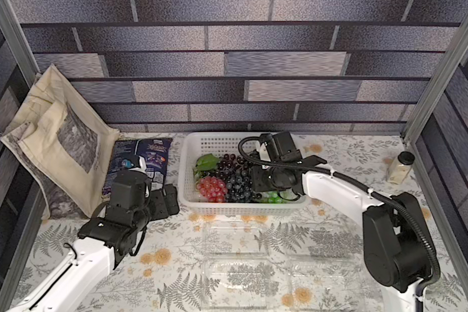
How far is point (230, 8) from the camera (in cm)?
95.1
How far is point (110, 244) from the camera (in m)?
0.581
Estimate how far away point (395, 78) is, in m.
1.116
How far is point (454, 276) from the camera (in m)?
0.919
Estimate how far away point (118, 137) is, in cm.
122.7
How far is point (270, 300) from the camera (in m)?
0.886
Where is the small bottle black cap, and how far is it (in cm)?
(402, 165), 104.3 cm
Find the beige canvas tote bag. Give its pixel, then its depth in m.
(64, 146), 0.960 m
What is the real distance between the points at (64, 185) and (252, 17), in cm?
66.2
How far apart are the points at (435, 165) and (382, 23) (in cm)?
47.9
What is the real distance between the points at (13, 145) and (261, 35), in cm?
69.3
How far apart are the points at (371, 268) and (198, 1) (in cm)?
74.4
